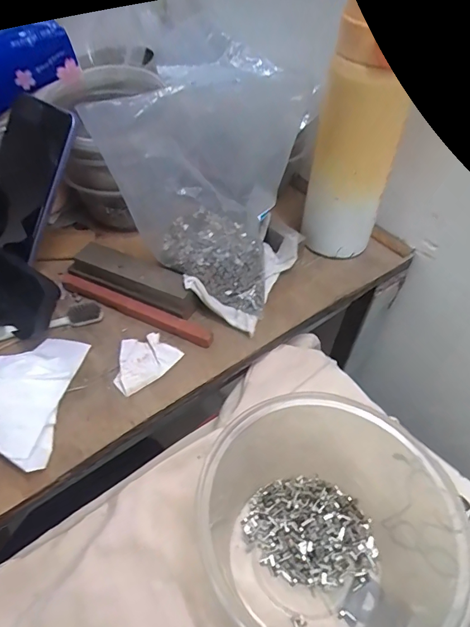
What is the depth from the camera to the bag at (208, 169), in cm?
34.9
